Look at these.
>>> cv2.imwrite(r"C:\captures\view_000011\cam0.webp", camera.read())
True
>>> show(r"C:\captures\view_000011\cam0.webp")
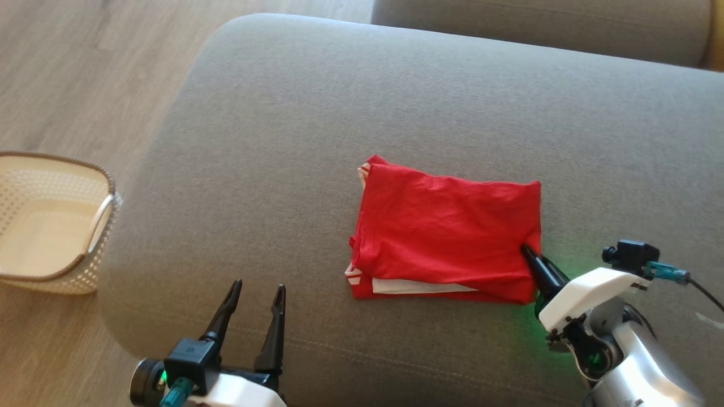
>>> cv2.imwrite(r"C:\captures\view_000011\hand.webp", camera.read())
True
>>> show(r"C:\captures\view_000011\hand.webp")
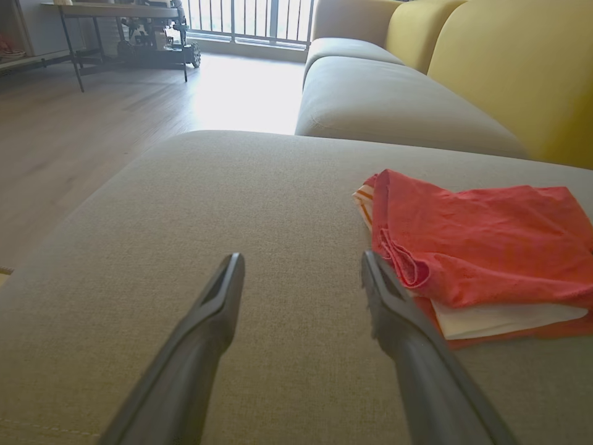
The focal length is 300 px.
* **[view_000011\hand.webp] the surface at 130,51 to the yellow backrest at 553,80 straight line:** 280.0 cm
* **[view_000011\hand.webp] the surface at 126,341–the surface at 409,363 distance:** 20.2 cm
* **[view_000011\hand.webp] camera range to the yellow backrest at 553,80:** 70.0 cm
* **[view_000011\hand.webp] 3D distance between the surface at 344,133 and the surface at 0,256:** 91.6 cm
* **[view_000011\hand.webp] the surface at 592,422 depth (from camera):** 19.0 cm
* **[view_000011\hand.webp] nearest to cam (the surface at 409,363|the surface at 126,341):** the surface at 409,363
